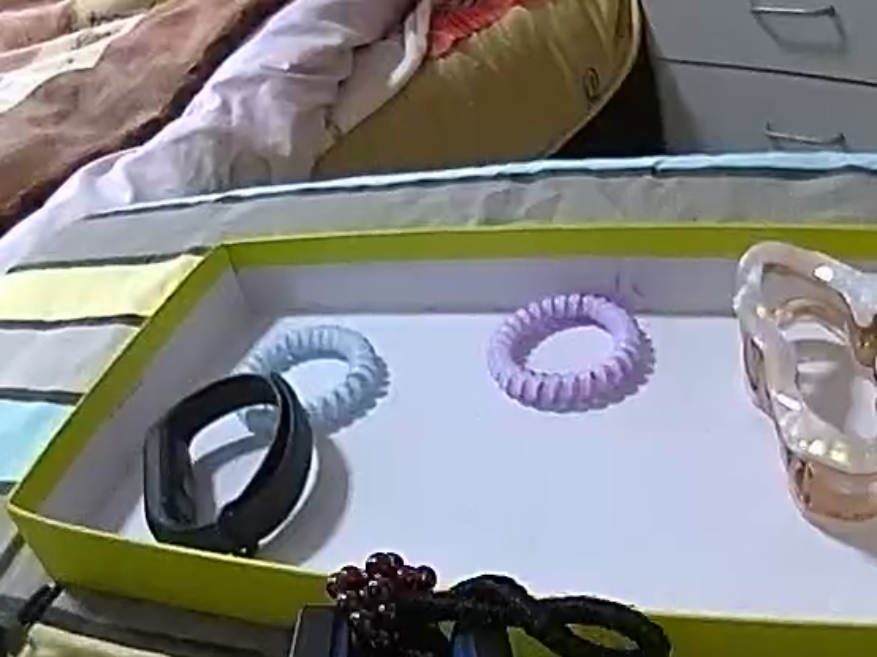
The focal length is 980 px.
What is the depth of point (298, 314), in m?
0.38
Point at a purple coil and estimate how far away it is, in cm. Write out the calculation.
Pixel: (613, 377)
Opposite edges: (488, 352), (649, 352)
Size in pixels = 649 - 488 = 161 px
Actual size: about 5.3 cm
Depth = focal length * actual size / size in pixels = 980 * 5.3 / 161 = 32.3 cm
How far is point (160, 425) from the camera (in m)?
0.31
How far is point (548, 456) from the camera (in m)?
0.28
